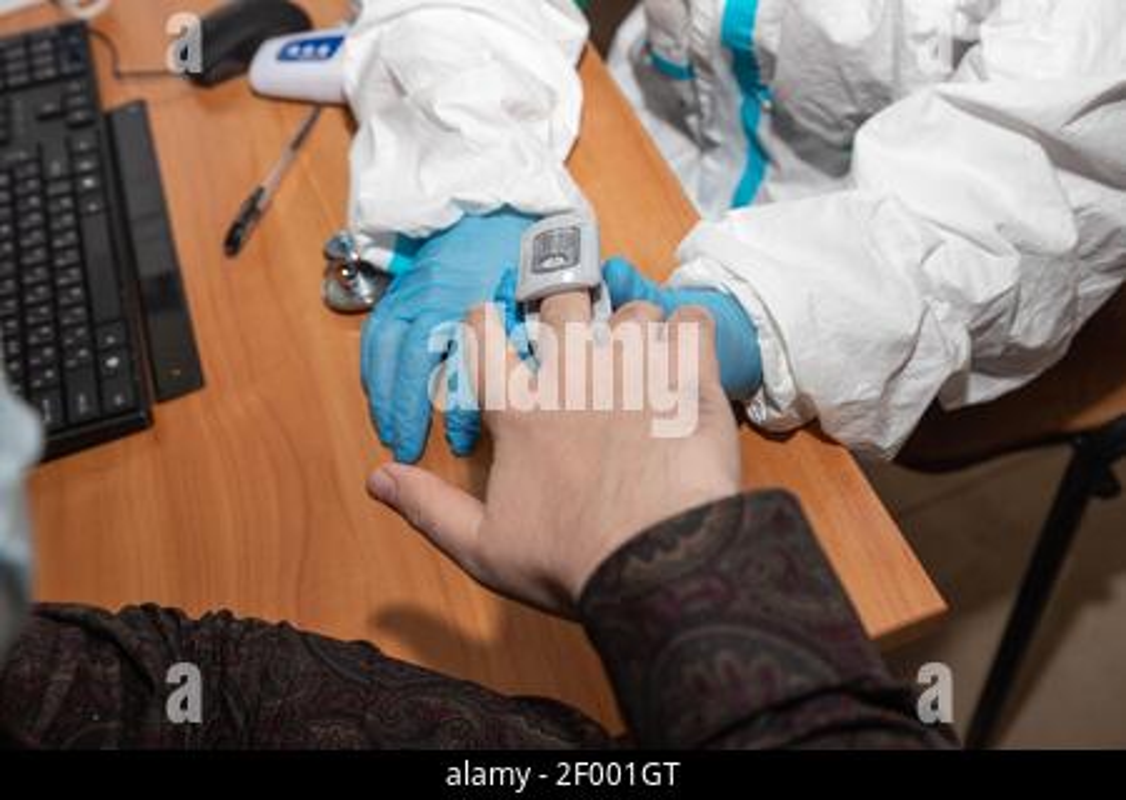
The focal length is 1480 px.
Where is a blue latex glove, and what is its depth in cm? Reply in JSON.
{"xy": [426, 316], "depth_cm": 98.2}
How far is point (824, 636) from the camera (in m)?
0.75
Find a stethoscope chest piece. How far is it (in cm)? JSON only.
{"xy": [351, 278], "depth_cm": 103.5}
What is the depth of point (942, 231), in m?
0.97
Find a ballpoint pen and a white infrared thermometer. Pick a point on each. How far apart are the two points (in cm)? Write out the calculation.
Ballpoint pen: at (266, 188), depth: about 109.3 cm
White infrared thermometer: at (301, 66), depth: about 114.0 cm
Offset in the image plane: about 10.3 cm
Depth offset = 114.0 - 109.3 = 4.7 cm
Straight-line distance = sqrt(offset in the image plane^2 + depth offset^2) = sqrt(10.3^2 + 4.7^2) = 11.3 cm
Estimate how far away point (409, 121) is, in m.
1.07
